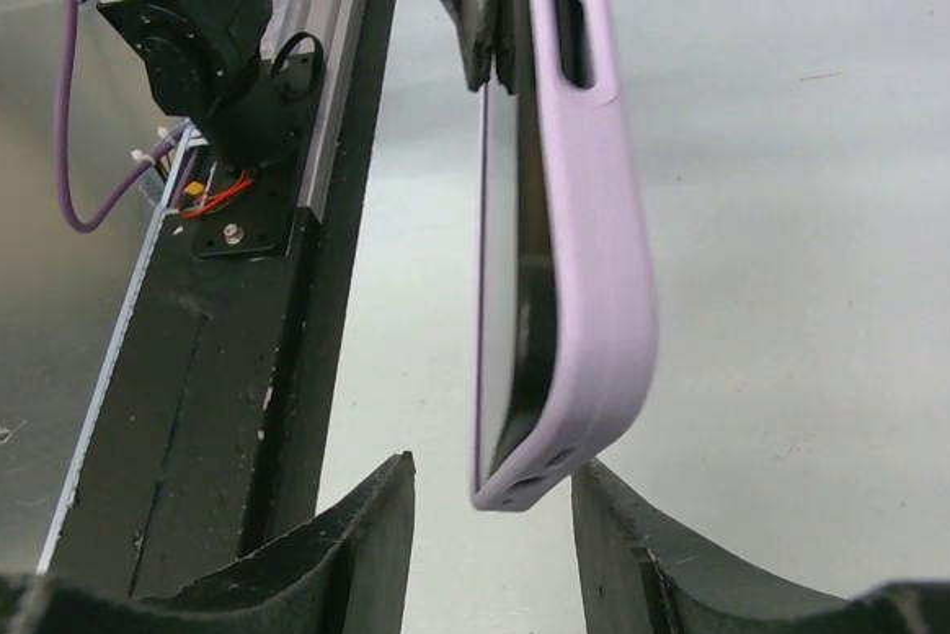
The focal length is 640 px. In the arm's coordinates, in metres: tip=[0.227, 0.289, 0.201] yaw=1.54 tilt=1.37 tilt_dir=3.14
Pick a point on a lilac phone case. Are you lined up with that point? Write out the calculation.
Lilac phone case: at (599, 244)
Spot straight below the gripper: (553, 604)
Error right in the picture ~ 0.025 m
Error up in the picture ~ -0.005 m (measured parallel to the ground, though from here the point appears above the landing spot)
Picture right, in the arm's axes = (cos(yaw), sin(yaw)) = (cos(1.54), sin(1.54)) = (0.031, 1.000)
Picture up, in the arm's axes = (-sin(yaw), cos(yaw)) = (-1.000, 0.031)
Move = error right * picture right + error up * picture up = 0.025 * (0.031, 1.000) + (-0.005) * (-1.000, 0.031) = (0.006, 0.025) m
New position = tip + move = (0.227, 0.289) + (0.006, 0.025) = (0.233, 0.314) m
Length of the move = sqrt(0.006**2 + 0.025**2) = 0.026 m
Lined up (within 0.02 m)? 0.026 >= 0.02, so no
